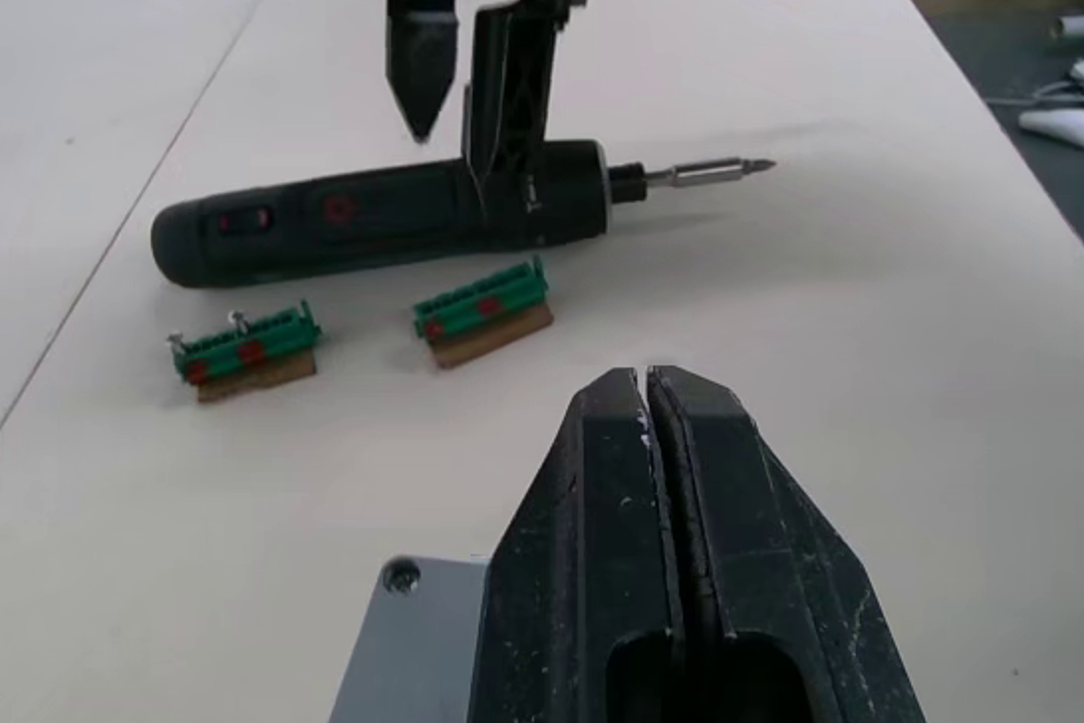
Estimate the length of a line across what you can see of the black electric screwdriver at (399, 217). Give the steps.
True size ≈ 25.1 cm
Opposite edges: (155, 256), (765, 159)
Size in the image = √((765 − 155)² + (256 − 159)²) = 618 px
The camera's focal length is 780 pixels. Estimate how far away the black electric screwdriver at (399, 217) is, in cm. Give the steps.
Depth = focal length × true size / size in the image = 780 × 25.1 / 618 = 31.7 cm
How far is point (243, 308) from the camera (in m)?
0.308
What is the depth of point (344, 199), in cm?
29.1
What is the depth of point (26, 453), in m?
0.265
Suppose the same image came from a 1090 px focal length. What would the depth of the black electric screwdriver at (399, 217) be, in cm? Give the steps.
Depth = focal length × true size / size in the image = 1090 × 25.1 / 618 = 44.3 cm
